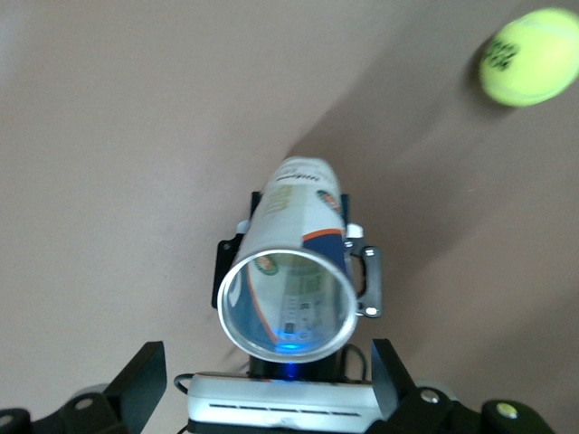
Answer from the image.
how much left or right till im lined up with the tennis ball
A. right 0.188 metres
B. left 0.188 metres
A
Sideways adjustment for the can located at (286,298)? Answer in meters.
Right 0.008 metres
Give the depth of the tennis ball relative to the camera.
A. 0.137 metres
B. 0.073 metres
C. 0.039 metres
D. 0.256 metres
D
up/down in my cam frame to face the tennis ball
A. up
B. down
A
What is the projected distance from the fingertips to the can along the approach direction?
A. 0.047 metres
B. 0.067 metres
B
